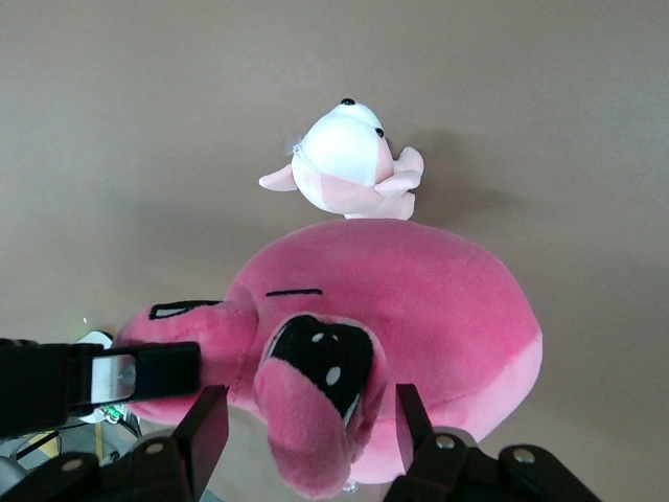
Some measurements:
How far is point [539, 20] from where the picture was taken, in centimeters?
Roughly 42 cm.
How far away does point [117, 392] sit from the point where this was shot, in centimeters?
It's roughly 17 cm from the lens.
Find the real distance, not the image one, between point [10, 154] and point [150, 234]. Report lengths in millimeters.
Around 493 mm.
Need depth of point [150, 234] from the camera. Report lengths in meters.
It's roughly 0.78 m from the lens.
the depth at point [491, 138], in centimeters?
About 47 cm.
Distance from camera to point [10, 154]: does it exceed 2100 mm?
no
